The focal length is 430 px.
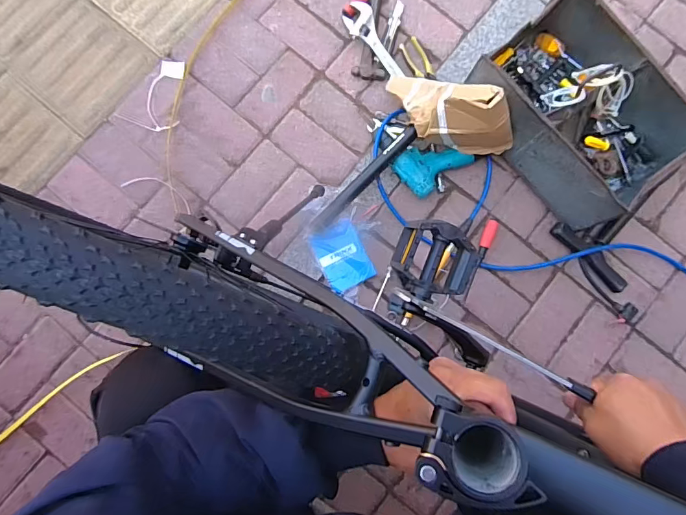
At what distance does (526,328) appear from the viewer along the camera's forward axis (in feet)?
3.071

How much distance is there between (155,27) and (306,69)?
0.351 m

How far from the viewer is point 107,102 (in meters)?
0.956

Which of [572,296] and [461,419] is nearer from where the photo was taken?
[461,419]

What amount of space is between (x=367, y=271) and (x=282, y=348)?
25.17 inches

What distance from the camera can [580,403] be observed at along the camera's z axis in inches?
18.39

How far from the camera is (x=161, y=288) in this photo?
0.273m

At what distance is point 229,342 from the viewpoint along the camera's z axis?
0.289 m

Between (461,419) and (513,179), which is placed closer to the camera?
(461,419)

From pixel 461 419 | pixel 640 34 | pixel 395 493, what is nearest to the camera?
pixel 461 419

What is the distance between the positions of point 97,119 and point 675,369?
4.527ft

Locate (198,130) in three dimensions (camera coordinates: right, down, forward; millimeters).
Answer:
(-321, -282, 951)

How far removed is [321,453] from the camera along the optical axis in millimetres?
347

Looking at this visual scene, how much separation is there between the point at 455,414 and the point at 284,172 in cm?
80.5

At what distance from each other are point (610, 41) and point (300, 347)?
917 mm

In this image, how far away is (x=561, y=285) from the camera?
93.6 centimetres

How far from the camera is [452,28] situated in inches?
38.76

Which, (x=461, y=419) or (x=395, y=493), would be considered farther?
(x=395, y=493)

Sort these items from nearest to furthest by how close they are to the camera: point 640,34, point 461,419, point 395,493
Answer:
1. point 461,419
2. point 395,493
3. point 640,34

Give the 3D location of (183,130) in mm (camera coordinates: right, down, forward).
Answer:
(-355, -283, 950)

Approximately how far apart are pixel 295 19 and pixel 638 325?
102.6 centimetres

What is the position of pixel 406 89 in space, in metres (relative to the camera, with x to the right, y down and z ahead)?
(0.133, -0.349, 0.890)

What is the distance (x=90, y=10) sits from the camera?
3.132 feet
